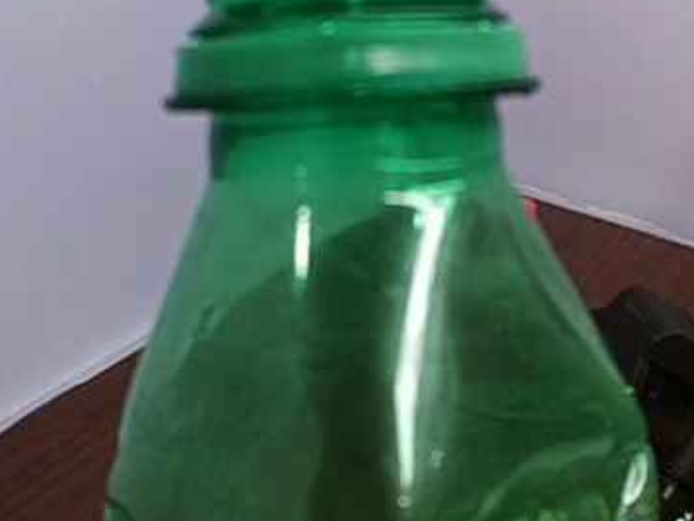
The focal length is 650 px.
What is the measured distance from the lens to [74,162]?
1.904 feet

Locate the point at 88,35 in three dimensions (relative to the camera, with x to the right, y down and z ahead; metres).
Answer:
(-0.242, -0.203, 0.549)

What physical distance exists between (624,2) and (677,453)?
607 mm

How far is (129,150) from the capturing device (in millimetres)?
618

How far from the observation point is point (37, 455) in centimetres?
53.6

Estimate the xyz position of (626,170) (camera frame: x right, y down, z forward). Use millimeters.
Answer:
(361, -115, 784)

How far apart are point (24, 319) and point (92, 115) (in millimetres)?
207

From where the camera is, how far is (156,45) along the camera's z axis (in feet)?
1.981

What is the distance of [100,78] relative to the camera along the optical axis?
572 mm

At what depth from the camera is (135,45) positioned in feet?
1.922

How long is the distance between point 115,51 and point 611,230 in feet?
1.969

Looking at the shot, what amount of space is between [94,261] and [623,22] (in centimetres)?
65.6

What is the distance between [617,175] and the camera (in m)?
0.799

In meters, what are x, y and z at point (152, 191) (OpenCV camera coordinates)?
(-0.201, -0.069, 0.652)

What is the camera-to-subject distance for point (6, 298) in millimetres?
567

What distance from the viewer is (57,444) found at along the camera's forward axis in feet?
1.801

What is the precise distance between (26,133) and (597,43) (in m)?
0.654

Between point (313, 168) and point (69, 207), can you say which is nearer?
point (313, 168)

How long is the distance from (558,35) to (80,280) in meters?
0.639
